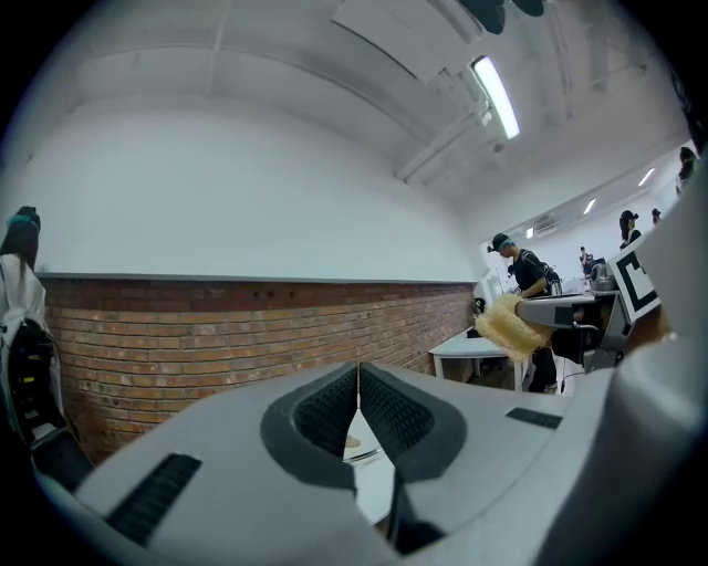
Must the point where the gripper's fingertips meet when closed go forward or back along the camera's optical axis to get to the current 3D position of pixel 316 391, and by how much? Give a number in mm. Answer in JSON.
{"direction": "back", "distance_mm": 37}

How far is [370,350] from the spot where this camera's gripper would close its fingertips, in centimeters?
107.8

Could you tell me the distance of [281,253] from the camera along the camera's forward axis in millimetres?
800

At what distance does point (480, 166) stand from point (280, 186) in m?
3.224

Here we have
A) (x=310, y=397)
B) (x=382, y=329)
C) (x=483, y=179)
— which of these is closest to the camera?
(x=310, y=397)

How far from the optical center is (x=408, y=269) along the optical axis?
139.7 centimetres

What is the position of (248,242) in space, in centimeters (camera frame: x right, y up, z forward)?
(-51.6, 18.4, 71.5)

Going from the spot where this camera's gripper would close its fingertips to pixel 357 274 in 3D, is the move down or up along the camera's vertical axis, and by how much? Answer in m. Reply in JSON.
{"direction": "up", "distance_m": 0.091}

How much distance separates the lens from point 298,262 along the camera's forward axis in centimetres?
84.1

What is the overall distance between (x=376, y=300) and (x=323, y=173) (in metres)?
1.067

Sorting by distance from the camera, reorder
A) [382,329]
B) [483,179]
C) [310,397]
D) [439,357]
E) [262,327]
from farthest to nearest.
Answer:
[483,179] → [439,357] → [382,329] → [262,327] → [310,397]

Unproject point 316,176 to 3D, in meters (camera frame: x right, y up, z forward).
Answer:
(-0.283, 0.765, 1.091)

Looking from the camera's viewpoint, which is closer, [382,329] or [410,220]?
[382,329]

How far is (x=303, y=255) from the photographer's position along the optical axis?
870mm

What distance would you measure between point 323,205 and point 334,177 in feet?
1.146

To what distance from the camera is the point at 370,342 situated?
1.113 metres

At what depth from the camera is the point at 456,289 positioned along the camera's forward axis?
2.228 metres

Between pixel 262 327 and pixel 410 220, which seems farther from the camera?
pixel 410 220

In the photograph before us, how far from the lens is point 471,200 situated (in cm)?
272.5

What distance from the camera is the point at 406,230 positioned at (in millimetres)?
1566

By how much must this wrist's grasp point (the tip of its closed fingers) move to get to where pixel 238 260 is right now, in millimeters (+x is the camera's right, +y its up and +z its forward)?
(-542, 146, 558)

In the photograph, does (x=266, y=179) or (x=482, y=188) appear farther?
(x=482, y=188)

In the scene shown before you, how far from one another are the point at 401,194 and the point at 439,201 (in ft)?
4.167

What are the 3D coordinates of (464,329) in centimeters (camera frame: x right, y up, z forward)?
(151.0, -69.0, 204.5)

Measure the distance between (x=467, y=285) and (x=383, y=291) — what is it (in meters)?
2.095

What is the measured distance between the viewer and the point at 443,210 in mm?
2483

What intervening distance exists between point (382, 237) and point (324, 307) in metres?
0.726
